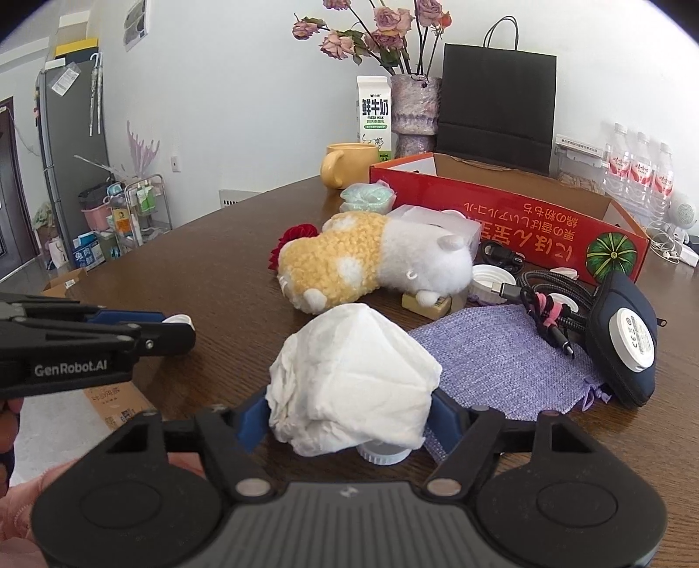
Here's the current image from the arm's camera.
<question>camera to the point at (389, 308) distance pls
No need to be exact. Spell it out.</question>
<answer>Twenty-four centimetres.</answer>
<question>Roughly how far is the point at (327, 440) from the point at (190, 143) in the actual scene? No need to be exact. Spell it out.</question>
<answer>One hundred sixty centimetres.</answer>
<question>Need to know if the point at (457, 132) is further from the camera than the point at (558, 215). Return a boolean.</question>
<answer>True</answer>
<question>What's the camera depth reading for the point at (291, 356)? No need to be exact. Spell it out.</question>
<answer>Thirteen centimetres.</answer>
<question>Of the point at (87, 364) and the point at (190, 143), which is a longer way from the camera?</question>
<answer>The point at (190, 143).</answer>
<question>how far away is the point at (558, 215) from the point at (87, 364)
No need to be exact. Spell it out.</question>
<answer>Thirty-seven centimetres.</answer>
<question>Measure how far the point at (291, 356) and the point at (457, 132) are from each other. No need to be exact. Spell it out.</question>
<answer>Sixty-eight centimetres.</answer>
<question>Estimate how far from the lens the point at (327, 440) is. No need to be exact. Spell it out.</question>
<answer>Ten centimetres.</answer>
